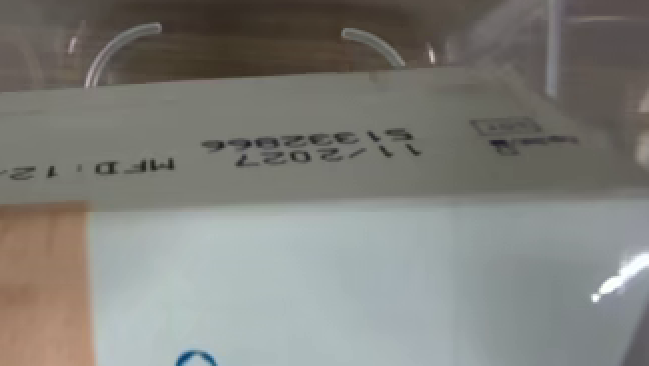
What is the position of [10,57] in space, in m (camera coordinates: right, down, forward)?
(-0.100, -0.040, 0.193)

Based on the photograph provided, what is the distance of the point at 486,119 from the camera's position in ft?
0.236

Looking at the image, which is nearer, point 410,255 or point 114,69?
point 410,255

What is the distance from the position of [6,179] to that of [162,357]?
2.2 cm

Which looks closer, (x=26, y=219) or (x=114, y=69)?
(x=26, y=219)

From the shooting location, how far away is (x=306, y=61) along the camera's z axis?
0.672 feet

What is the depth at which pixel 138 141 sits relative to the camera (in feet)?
0.214

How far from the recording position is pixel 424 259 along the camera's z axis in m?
0.057

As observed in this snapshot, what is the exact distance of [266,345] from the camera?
56mm

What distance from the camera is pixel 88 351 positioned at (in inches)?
2.10

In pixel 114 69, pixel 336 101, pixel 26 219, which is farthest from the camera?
pixel 114 69

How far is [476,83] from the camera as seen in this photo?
0.270ft

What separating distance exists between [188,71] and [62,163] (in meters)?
0.145

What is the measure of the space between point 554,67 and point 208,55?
10.2cm

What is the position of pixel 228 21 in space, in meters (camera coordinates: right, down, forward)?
(-0.030, -0.050, 0.200)

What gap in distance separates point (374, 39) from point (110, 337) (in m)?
0.167

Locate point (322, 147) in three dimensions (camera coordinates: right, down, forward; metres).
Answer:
(0.000, -0.004, 0.065)

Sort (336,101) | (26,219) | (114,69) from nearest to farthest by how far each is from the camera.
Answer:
(26,219) → (336,101) → (114,69)

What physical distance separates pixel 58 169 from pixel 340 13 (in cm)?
15.8

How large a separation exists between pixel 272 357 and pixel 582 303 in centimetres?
2.7

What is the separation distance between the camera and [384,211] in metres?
0.055

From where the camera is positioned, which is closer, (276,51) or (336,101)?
(336,101)

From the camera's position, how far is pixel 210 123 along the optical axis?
0.228 feet
